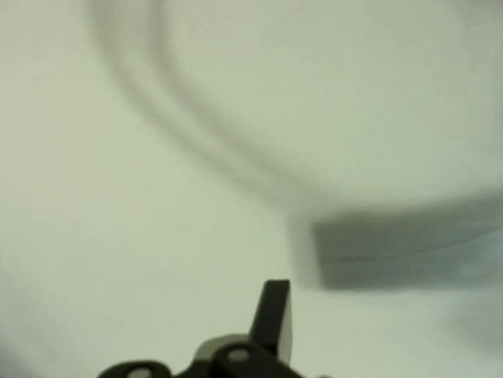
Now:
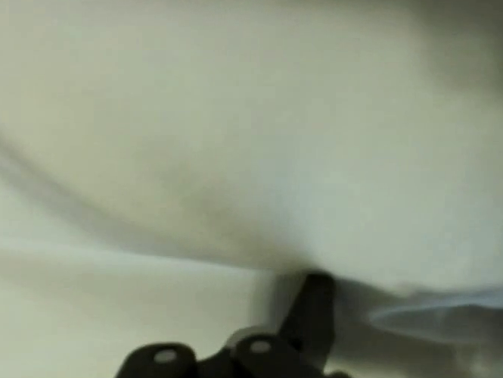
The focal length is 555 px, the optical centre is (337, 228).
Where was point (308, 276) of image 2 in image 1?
moved
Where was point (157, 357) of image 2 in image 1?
on the gripper
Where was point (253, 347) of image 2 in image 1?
on the gripper
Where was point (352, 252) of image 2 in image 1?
hidden
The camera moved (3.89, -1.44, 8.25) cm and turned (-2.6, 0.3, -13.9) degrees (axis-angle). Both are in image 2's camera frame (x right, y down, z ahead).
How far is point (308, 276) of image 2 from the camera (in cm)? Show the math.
Same point in image 1: it moved, so can't triangulate
Estimated depth ≈ 16.8 cm
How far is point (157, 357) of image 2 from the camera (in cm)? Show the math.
Same point in image 1: it moves with the camera, so can't triangulate
Estimated depth ≈ 11.0 cm
